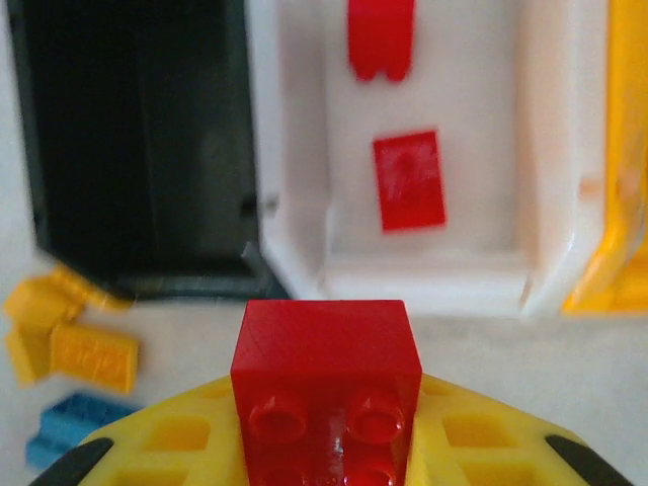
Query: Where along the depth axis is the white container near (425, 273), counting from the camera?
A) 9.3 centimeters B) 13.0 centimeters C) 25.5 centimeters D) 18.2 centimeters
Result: D) 18.2 centimeters
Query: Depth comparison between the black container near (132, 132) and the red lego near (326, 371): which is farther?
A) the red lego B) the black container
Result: B) the black container
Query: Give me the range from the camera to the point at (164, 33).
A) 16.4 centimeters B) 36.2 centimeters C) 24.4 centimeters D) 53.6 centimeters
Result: C) 24.4 centimeters
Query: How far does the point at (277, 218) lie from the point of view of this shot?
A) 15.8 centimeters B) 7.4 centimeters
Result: A) 15.8 centimeters
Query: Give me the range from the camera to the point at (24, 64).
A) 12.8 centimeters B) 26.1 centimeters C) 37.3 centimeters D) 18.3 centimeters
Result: D) 18.3 centimeters
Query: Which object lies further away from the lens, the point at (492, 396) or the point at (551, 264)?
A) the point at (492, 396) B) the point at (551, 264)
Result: A) the point at (492, 396)
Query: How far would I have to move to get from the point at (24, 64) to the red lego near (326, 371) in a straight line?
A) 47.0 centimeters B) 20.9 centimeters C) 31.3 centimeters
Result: B) 20.9 centimeters
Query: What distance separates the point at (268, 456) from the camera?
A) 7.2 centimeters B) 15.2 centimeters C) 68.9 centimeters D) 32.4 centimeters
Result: A) 7.2 centimeters
